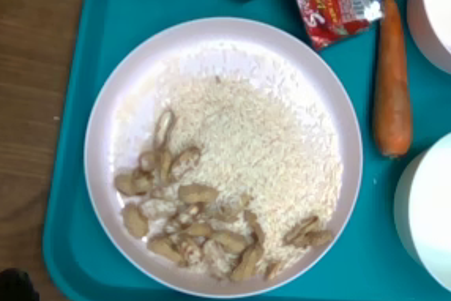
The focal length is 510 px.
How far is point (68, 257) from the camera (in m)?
0.32
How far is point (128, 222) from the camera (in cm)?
32.7
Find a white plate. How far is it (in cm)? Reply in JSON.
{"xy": [257, 40], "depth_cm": 36.4}
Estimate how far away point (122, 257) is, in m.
0.33
